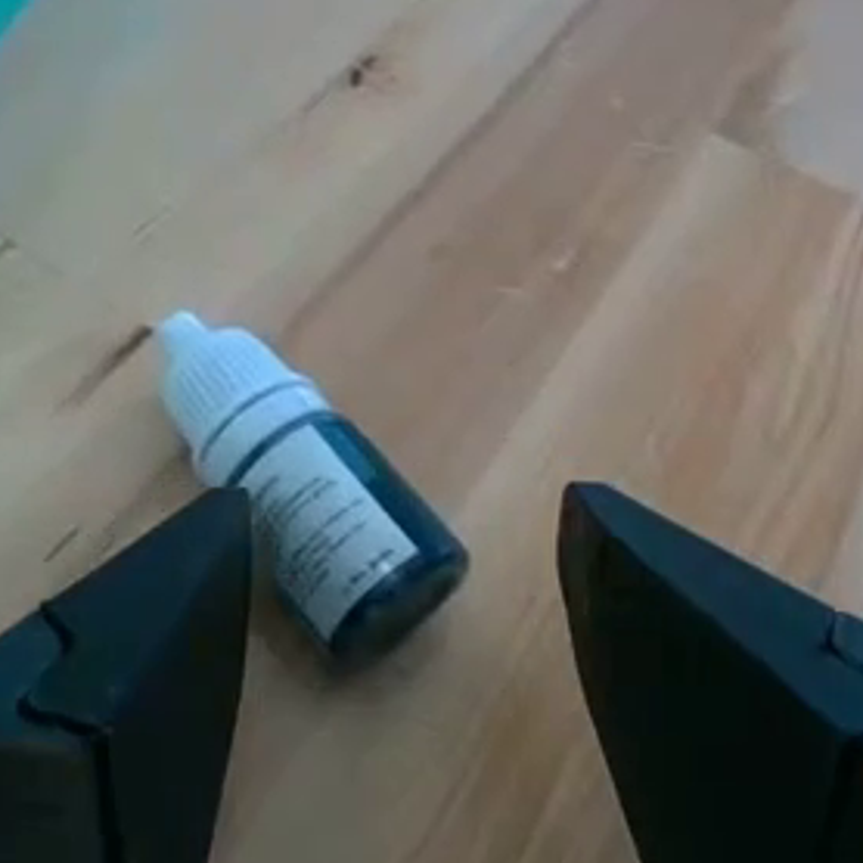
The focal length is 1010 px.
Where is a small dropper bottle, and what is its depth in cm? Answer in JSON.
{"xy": [364, 547], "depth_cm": 10.4}
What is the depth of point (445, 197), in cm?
16.5
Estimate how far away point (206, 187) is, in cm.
16.1
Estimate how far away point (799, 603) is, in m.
0.076
